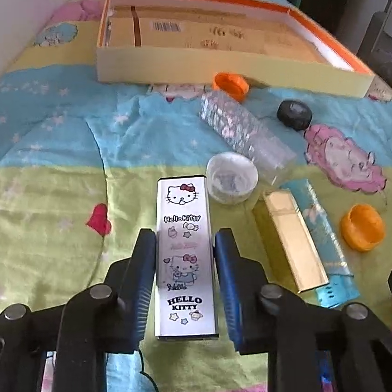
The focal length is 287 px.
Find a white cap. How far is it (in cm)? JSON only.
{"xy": [231, 176], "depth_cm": 16.8}
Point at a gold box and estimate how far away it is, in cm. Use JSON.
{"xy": [290, 240], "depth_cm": 13.2}
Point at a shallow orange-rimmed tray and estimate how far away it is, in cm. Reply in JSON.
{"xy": [227, 56], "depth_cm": 22.4}
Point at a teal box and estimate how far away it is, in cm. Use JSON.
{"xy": [323, 243], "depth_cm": 13.8}
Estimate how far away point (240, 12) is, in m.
0.402
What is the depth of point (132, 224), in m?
0.143
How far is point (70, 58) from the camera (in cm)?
25.0
